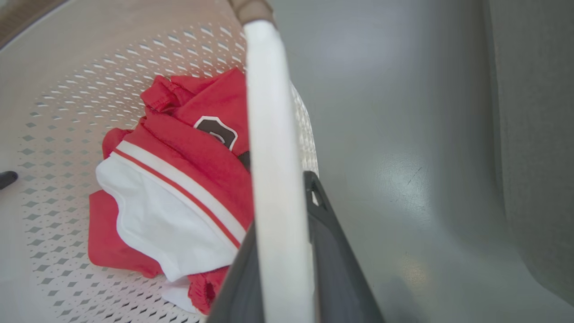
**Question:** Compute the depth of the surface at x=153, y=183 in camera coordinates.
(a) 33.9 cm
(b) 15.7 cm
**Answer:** (b) 15.7 cm

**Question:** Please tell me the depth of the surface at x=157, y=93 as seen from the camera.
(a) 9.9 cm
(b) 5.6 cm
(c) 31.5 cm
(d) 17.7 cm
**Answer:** (d) 17.7 cm

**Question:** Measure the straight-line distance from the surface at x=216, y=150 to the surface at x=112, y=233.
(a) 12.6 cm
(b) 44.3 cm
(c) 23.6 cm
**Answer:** (a) 12.6 cm

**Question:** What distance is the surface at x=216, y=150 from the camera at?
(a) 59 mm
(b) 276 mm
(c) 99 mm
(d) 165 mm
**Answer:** (d) 165 mm

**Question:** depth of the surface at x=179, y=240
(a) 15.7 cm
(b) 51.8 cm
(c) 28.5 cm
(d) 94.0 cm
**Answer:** (a) 15.7 cm

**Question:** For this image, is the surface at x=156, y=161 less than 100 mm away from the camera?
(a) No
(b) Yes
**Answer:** (a) No

